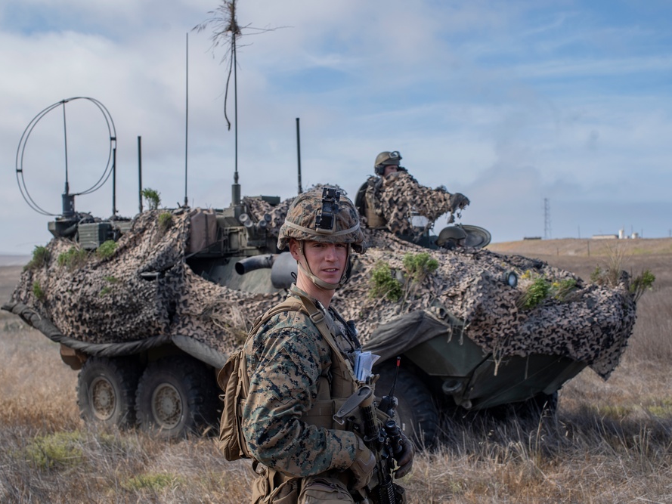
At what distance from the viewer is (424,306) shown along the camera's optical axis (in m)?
6.47

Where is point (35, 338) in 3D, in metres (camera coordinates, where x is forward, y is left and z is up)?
(17.25, 6.23, -1.79)

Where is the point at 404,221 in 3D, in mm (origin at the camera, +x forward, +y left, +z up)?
(7515, -617, 278)

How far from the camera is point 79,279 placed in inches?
343

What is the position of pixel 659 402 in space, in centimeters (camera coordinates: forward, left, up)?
(900, -346, -161)

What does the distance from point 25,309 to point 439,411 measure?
17.2 ft

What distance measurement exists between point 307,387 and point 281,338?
7.3 inches

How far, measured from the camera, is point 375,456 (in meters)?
3.00

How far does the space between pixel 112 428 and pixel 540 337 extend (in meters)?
4.52

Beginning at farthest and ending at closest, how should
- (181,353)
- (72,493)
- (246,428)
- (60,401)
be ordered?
(60,401) > (181,353) > (72,493) > (246,428)

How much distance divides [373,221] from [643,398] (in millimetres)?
3908

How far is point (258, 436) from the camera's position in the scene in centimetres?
271

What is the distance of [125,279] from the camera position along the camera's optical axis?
26.4 ft

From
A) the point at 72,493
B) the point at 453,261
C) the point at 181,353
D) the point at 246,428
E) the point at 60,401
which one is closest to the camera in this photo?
the point at 246,428

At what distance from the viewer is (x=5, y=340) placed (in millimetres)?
16352

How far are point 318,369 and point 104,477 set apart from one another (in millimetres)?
3962

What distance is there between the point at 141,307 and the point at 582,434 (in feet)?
13.4

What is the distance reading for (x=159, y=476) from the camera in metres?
6.26

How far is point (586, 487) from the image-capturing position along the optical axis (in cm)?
565

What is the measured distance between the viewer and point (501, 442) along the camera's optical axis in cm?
691

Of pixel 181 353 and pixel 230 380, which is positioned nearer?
pixel 230 380

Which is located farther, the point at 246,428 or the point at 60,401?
the point at 60,401

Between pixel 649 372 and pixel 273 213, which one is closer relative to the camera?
pixel 273 213
